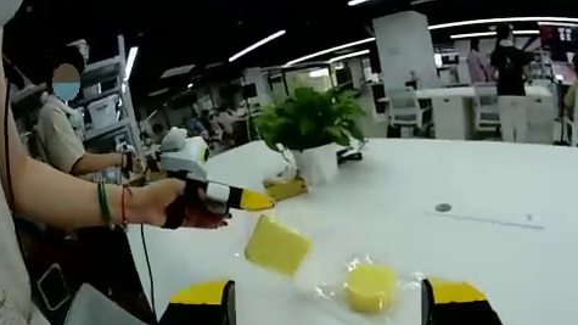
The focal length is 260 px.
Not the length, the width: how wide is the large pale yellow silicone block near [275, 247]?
around 7.7 centimetres
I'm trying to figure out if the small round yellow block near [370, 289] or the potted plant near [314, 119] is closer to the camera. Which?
the small round yellow block
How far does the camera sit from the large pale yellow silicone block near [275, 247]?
around 34.3 centimetres
